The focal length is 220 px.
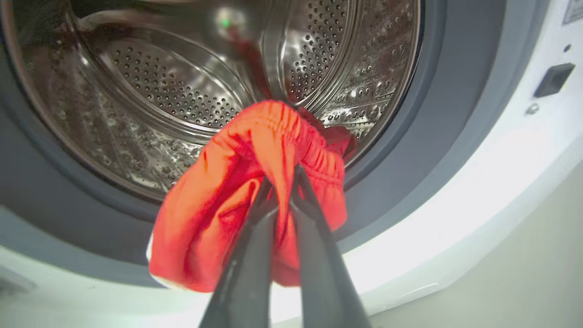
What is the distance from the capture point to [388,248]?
263 millimetres

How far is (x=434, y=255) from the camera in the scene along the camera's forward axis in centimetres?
28.1

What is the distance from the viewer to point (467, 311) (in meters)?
0.440

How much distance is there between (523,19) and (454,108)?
0.257 feet

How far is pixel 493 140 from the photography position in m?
0.173

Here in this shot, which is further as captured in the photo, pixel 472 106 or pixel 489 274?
pixel 489 274

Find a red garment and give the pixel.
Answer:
(213,219)

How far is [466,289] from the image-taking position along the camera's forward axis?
0.469 m

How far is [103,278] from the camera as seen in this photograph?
191 millimetres

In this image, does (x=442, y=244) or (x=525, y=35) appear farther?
(x=442, y=244)

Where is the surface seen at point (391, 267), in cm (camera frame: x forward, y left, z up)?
(28.1, -12.8, -13.6)

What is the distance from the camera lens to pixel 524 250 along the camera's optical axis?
19.87 inches

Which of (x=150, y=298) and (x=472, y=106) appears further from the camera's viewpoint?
(x=150, y=298)

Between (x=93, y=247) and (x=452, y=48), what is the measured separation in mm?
314

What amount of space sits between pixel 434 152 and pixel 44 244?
316 mm

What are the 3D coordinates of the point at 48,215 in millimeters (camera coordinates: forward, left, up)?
(139, 156, -36)

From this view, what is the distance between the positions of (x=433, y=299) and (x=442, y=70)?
0.495 m

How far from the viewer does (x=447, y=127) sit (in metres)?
0.191
